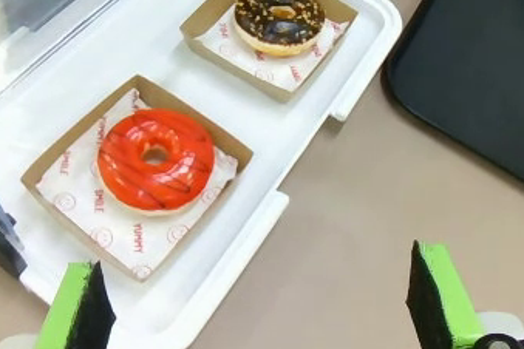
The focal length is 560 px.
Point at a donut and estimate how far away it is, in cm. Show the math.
Location: (156, 155)
Opposite edges: (106, 136), (205, 185)
Apparent size = √((205 - 106)² + (185 - 136)²) = 110 px
True size ≈ 8.8 cm
Depth = focal length × true size / apparent size = 560 × 8.8 / 110 = 44.8 cm
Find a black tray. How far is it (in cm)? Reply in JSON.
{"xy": [496, 62], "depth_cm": 60.5}
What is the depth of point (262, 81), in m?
0.51
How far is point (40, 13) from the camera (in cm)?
31.2
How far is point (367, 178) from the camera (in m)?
0.49
